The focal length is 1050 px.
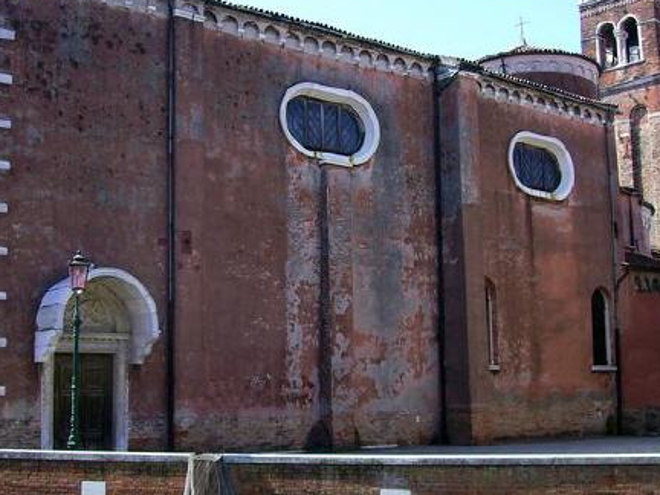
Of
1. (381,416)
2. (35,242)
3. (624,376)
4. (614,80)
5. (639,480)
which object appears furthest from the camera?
(614,80)

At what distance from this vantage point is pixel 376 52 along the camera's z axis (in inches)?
852

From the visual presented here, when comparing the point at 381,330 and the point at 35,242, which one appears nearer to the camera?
the point at 35,242

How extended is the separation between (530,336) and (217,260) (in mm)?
8230

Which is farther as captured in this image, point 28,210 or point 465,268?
point 465,268

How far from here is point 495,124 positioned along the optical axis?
77.5 ft

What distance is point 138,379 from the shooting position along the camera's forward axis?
1718 centimetres

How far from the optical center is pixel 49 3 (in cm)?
1717

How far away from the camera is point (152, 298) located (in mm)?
17369

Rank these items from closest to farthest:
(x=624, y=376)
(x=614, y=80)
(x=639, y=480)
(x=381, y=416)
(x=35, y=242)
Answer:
1. (x=639, y=480)
2. (x=35, y=242)
3. (x=381, y=416)
4. (x=624, y=376)
5. (x=614, y=80)

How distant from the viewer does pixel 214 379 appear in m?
18.1

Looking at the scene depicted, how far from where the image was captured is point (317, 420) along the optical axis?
19.6 m

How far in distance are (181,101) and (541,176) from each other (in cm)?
1024

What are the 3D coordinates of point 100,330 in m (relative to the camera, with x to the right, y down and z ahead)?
(-3.78, 1.37, 17.24)

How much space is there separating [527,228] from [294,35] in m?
7.27

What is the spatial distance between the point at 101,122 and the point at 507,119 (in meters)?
10.2

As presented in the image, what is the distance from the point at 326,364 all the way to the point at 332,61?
19.7 feet

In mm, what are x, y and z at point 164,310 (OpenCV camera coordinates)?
(-2777, 1063, 17583)

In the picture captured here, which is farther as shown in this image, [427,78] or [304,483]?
[427,78]

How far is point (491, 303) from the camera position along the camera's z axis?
22766mm

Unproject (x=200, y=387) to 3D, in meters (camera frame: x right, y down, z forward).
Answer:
(-2.19, 2.37, 17.84)

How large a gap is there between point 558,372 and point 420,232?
15.8 feet

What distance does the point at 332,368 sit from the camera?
1993cm
